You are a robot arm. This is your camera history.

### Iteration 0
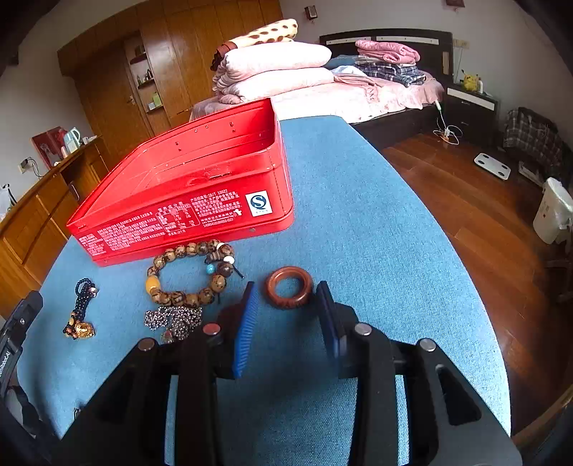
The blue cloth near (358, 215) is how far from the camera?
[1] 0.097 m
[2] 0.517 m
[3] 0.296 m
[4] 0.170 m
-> 4
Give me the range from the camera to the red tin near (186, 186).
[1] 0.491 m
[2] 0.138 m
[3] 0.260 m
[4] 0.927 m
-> 2

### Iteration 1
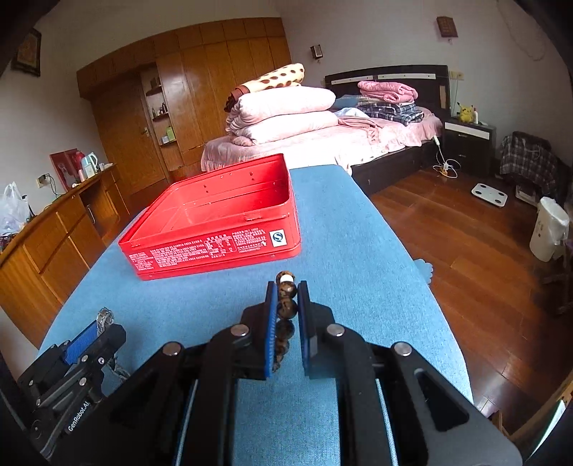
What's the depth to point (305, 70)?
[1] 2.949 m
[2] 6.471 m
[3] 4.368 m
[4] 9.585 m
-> 1
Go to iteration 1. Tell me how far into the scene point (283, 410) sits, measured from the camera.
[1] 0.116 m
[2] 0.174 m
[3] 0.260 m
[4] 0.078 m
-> 1
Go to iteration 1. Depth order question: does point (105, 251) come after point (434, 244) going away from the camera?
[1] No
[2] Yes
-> 1
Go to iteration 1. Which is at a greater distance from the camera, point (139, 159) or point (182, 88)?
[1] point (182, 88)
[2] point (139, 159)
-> 2
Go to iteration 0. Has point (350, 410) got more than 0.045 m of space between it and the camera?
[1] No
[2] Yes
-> 2
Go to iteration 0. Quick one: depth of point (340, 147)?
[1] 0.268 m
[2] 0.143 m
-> 1
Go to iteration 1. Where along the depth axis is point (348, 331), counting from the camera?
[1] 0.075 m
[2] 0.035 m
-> 1
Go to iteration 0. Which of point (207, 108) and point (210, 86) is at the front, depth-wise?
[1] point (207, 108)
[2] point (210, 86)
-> 1
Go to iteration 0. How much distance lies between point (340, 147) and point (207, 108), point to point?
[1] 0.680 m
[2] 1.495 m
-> 2
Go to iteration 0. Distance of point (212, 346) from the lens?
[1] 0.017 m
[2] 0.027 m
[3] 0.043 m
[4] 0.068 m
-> 4
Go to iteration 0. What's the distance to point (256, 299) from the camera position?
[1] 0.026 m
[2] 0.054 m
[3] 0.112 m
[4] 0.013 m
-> 3
